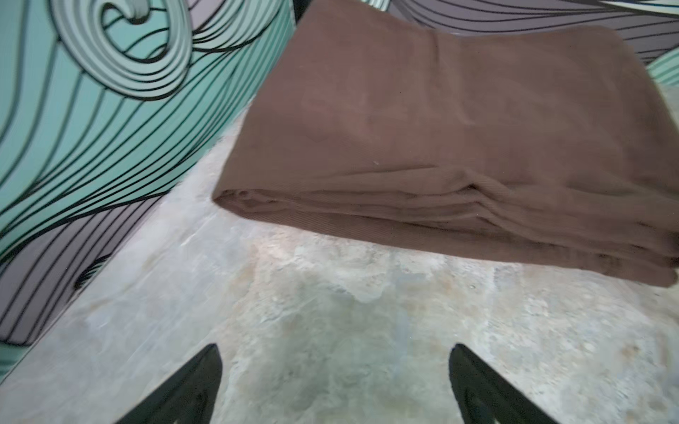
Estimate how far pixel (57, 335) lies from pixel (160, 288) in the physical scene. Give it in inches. 2.6 inches
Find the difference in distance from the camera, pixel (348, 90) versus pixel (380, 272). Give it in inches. 1.6 inches
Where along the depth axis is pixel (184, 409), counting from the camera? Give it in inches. 2.8 inches
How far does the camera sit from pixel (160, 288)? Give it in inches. 6.7 inches
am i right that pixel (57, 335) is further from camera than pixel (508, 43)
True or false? false
